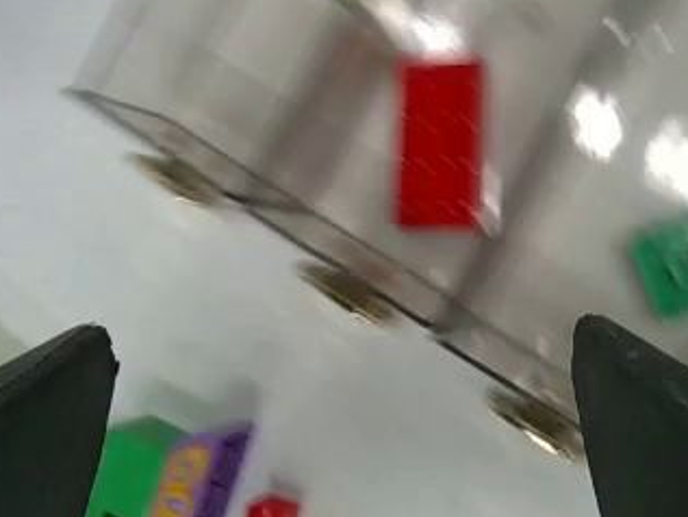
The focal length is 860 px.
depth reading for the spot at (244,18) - 36.7 centimeters.
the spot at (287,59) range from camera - 36.0 centimeters.
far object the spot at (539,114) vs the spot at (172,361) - The spot at (172,361).
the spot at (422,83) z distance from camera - 31.7 centimeters.
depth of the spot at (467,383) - 32.9 centimeters.
